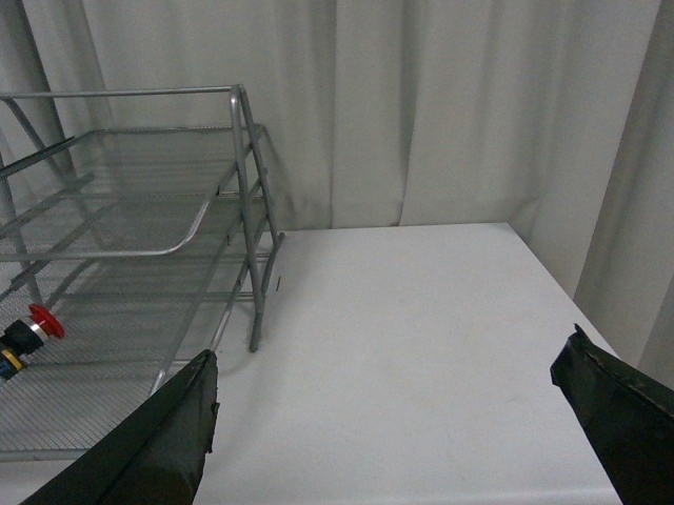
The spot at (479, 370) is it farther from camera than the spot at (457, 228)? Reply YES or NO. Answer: NO.
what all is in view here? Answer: A grey metal wire rack holding a small red, black and yellow item, a white table, pale curtains and two dark gripper fingers.
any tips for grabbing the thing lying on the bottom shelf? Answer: Come in from the open front below the upper shelves and grip it gently around its body, keeping clear of the wire mesh.
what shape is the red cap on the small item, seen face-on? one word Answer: Round
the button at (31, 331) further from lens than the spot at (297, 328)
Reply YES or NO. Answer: NO.
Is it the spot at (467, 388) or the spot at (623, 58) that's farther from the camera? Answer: The spot at (623, 58).
